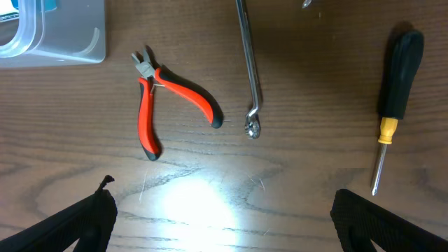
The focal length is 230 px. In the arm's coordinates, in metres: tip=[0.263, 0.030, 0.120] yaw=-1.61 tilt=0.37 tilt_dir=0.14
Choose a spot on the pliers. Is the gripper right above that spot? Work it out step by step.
Pliers: at (198, 96)
Spot straight below the gripper: (232, 151)
Gap right in the picture ≈ -0.031 m
Gap up in the picture ≈ 0.054 m
Picture right, in the arm's axes = (cos(yaw), sin(yaw)) = (cos(-1.61), sin(-1.61)) = (-0.039, -0.999)
Picture up, in the arm's axes = (-sin(yaw), cos(yaw)) = (0.999, -0.039)
Move = gap right · picture right + gap up · picture up = -0.031 · (-0.039, -0.999) + 0.054 · (0.999, -0.039) = (0.055, 0.029) m
Goal = tip + move = (0.263, 0.030) + (0.055, 0.029) = (0.318, 0.059) m
Length of the move = √(0.055² + 0.029²) = 0.062 m
Lined up (within 0.02 m)? 0.062 ≥ 0.02, so no
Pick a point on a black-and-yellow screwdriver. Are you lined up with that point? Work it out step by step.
Black-and-yellow screwdriver: at (403, 65)
Spot straight below the gripper: (232, 151)
Gap right in the picture ≈ 0.147 m
Gap up in the picture ≈ 0.081 m
Picture right, in the arm's axes = (cos(yaw), sin(yaw)) = (cos(-1.61), sin(-1.61)) = (-0.039, -0.999)
Picture up, in the arm's axes = (-sin(yaw), cos(yaw)) = (0.999, -0.039)
Move = gap right · picture right + gap up · picture up = 0.147 · (-0.039, -0.999) + 0.081 · (0.999, -0.039) = (0.075, -0.150) m
Goal = tip + move = (0.263, 0.030) + (0.075, -0.150) = (0.338, -0.120) m
Length of the move = √(0.075² + (-0.150)²) = 0.168 m
Lined up (within 0.02 m)? 0.168 ≥ 0.02, so no
